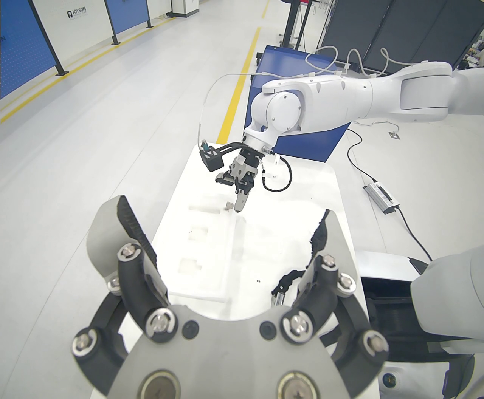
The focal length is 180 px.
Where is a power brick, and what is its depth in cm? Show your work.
Location: (382, 197)
Endpoints: (370, 183), (394, 211)
Size in pixels = sqrt((394 - 370)^2 + (211 - 183)^2) = 37 px
Real size ≈ 29.0 cm
Distance from the camera = focal length * real size / size in pixels = 180 * 29.0 / 37 = 141.1 cm
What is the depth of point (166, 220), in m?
0.51
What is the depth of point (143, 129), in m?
1.77
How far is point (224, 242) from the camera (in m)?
0.49
